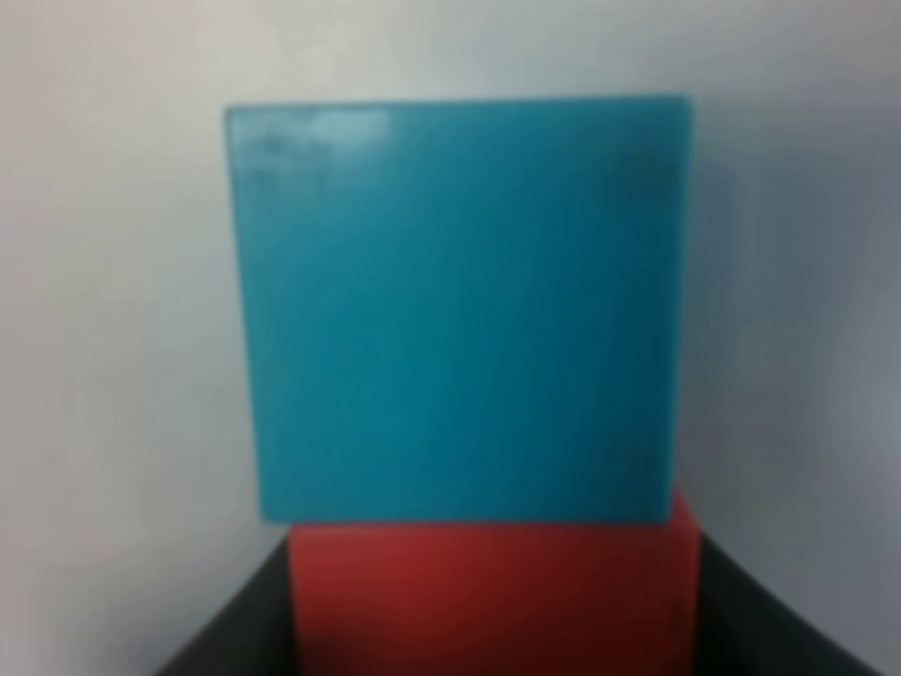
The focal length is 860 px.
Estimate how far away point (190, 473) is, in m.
0.138
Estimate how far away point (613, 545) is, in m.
0.099
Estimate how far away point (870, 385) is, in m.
0.135
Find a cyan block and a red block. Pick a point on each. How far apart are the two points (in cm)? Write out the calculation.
Cyan block: at (461, 275), depth ≈ 9.0 cm
Red block: at (530, 599), depth ≈ 10.1 cm
Difference in the image plane ≈ 3.8 cm
Depth difference = 10.1 - 9.0 = 1.1 cm
Distance = √(difference in the image plane² + depth difference²) = √(3.8² + 1.1²) = 4.0 cm
